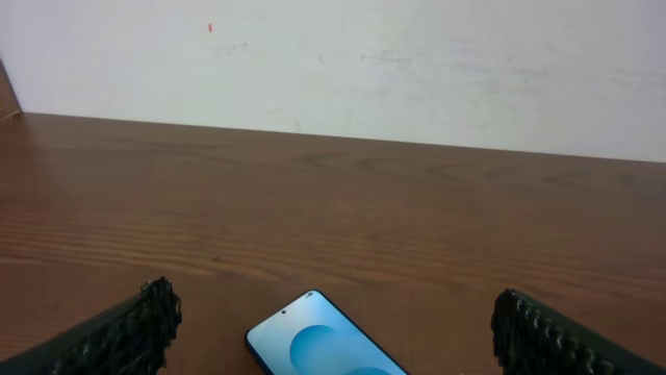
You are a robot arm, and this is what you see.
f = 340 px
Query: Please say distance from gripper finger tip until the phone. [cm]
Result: 18.2 cm.
